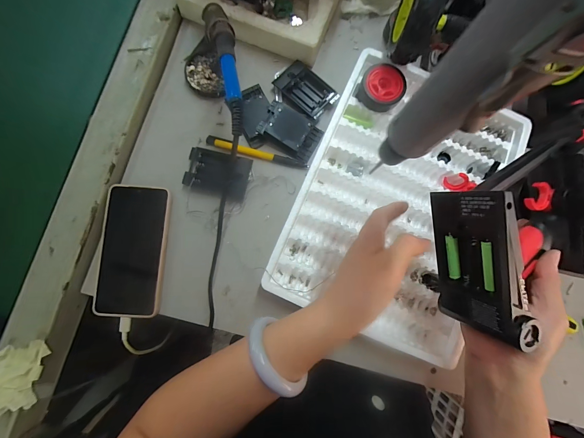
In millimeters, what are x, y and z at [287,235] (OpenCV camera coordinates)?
(-5, 20, 322)

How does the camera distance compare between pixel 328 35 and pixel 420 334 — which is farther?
pixel 328 35

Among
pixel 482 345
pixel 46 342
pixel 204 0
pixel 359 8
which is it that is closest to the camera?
pixel 482 345

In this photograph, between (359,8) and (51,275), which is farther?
(359,8)

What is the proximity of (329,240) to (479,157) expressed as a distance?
0.761ft

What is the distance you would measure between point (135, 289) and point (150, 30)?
35.1cm

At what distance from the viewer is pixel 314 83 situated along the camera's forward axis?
0.384 m

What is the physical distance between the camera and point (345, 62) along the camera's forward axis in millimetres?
404

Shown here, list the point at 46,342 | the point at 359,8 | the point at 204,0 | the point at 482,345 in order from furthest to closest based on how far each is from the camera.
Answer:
the point at 359,8 > the point at 204,0 > the point at 46,342 > the point at 482,345

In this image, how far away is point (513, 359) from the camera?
0.228m

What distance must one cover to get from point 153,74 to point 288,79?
186 millimetres

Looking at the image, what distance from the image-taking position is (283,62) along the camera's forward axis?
39.5 cm

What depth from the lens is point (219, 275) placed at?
1.135 feet

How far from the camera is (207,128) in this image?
0.368 meters

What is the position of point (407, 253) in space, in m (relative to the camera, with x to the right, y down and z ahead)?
(0.092, 0.028, 0.210)

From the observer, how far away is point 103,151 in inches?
13.20

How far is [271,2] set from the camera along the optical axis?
381 mm

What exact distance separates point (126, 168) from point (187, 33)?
0.711 ft

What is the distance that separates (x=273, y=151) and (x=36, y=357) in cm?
37.1

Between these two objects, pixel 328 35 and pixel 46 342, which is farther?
pixel 328 35

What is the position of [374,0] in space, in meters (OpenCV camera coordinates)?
(0.123, -0.324, 0.394)

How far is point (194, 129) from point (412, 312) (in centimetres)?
37.9

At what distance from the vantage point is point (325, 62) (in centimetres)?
40.2
